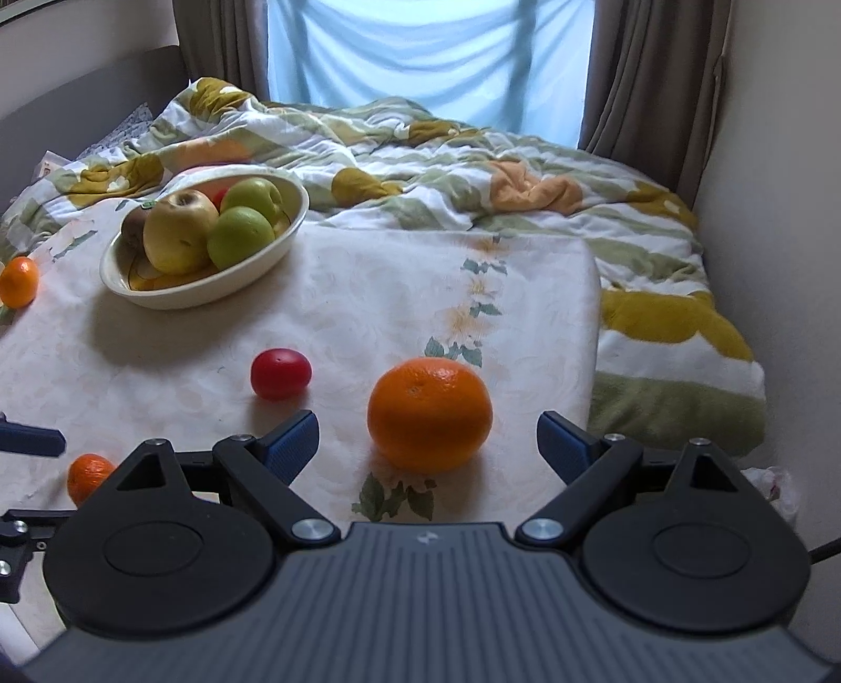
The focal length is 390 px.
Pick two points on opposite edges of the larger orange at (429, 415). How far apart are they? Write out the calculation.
Actual size ≈ 5.0 cm
Opposite edges: (366, 413), (492, 417)
Size in pixels = sqrt((492 - 366)^2 + (417 - 413)^2) = 126 px
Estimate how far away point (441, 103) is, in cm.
131.8
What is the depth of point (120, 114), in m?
1.004
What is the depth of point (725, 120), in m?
0.747
